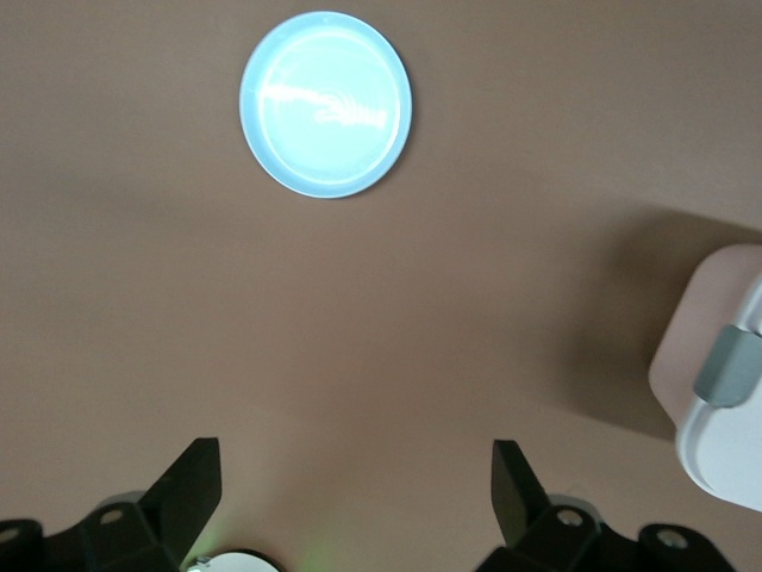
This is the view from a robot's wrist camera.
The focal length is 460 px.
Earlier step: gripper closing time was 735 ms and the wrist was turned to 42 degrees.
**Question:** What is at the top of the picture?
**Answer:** It is a round, light blue plate.

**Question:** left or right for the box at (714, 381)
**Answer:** Right.

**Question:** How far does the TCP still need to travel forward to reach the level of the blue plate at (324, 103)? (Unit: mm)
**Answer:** About 357 mm.

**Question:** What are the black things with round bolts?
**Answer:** Gripper fingers

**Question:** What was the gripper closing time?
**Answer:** The gripper closing time was 735 ms.

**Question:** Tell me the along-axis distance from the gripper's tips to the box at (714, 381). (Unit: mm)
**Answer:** About 206 mm, forward only.

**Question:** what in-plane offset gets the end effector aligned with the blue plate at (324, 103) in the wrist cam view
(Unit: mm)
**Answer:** That's 56 mm to the left and 236 mm up.

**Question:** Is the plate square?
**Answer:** No, the plate is round.

